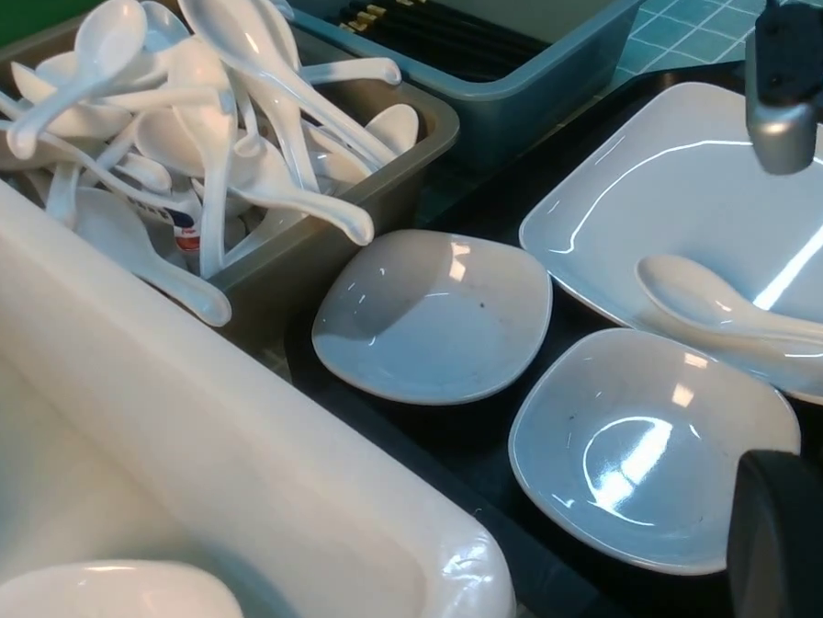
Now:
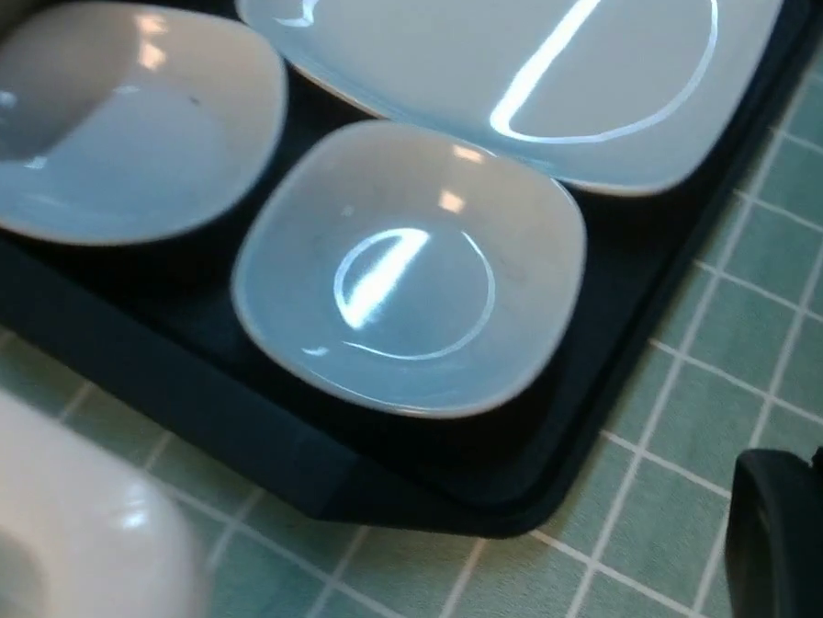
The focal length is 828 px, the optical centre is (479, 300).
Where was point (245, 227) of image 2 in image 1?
[519, 401]
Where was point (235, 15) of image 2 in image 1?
[518, 243]
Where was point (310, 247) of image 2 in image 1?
[565, 422]
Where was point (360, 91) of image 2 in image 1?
[611, 305]
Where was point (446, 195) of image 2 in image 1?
[677, 392]
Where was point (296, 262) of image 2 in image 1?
[553, 432]
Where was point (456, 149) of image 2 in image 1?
[686, 355]
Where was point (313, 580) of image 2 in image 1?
out of view
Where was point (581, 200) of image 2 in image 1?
[796, 405]
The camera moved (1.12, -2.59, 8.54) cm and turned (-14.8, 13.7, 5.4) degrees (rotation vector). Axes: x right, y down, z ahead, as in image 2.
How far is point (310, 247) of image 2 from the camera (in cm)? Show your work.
Same point in image 1: (565, 422)
Lens distortion: small
Without the rotation = (565, 422) rotated by (14.8, -13.7, -5.4) degrees = (366, 207)
Disparity in x = 366 - 310 = 56 px
Pixels from centre = 366 - 479 = -113 px
Depth = (focal length · move right - pixels from centre · move ahead) / disparity = (828 · 1.12 - (-113) · 8.54) / 56 = (927.36 - (-965.02)) / 56 = 1892.38 / 56 = 33.8 cm
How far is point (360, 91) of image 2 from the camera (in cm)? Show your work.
Same point in image 1: (611, 305)
Lens distortion: small
Without the rotation = (611, 305) rotated by (14.8, -13.7, -5.4) degrees = (402, 83)
Disparity in x = 402 - 360 = 42 px
Pixels from centre = 402 - 479 = -77 px
Depth = (focal length · move right - pixels from centre · move ahead) / disparity = (828 · 1.12 - (-77) · 8.54) / 42 = (927.36 - (-657.58)) / 42 = 1584.94 / 42 = 37.7 cm
